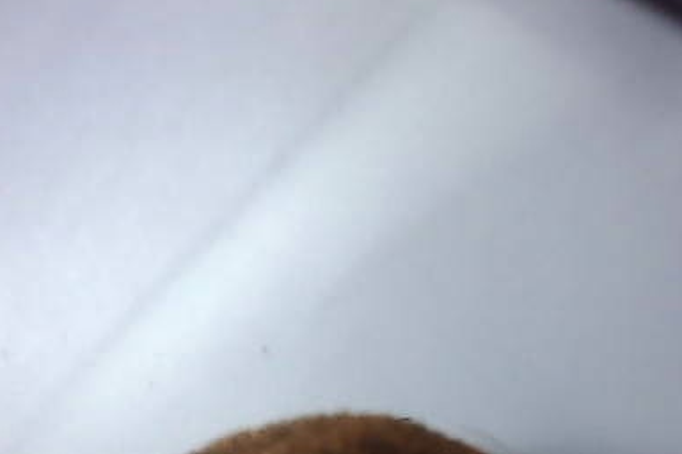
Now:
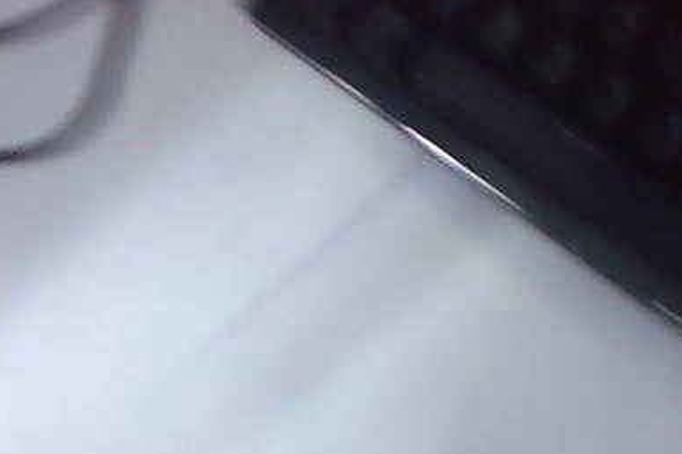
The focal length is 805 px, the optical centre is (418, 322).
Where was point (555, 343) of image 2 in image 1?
[553, 98]
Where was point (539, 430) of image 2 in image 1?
[537, 232]
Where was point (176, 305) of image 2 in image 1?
[12, 113]
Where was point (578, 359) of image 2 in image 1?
[590, 118]
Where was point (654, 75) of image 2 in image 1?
out of view
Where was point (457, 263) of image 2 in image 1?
out of view
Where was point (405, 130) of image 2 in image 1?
out of view
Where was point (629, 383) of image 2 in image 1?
[672, 146]
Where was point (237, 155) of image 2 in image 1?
out of view
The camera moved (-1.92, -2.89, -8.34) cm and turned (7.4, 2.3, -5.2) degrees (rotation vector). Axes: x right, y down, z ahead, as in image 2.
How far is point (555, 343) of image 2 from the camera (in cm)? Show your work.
In image 1: (553, 98)
Lens distortion: small
Without the rotation = (553, 98) rotated by (-7.4, -2.3, 5.2) degrees = (531, 219)
Parallax in y = 219 − 343 = -124 px
Pixels from centre = 219 − 322 = -103 px
Depth = (focal length × move down − pixels from centre × move ahead) / parallax = (805 × (-2.89) − (-103) × (-8.34)) / (-124) = (-2326.45 − 859.02) / (-124) = -3185.47 / (-124) = 25.7 cm
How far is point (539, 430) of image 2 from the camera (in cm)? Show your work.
In image 1: (537, 232)
Lens distortion: small
Without the rotation = (537, 232) rotated by (-7.4, -2.3, 5.2) degrees = (507, 346)
Parallax in y = 346 − 430 = -84 px
Pixels from centre = 346 − 322 = 24 px
Depth = (focal length × move down − pixels from centre × move ahead) / parallax = (805 × (-2.89) − 24 × (-8.34)) / (-84) = (-2326.45 − (-200.16)) / (-84) = -2126.29 / (-84) = 25.3 cm
